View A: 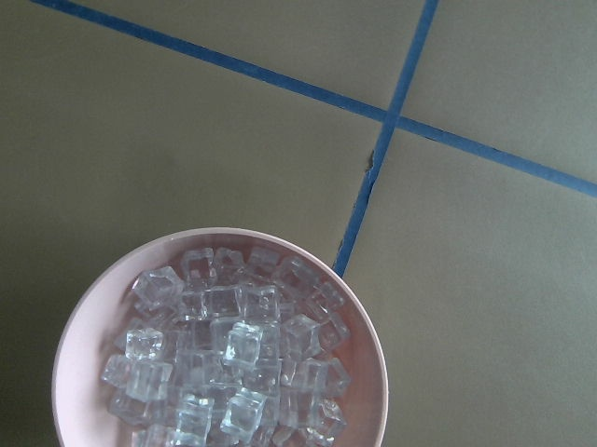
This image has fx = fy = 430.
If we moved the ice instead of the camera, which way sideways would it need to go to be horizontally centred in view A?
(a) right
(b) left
a

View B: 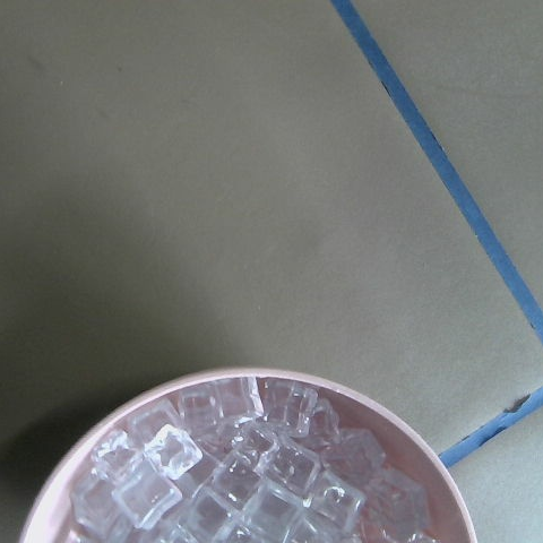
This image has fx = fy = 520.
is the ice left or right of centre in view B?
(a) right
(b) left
b

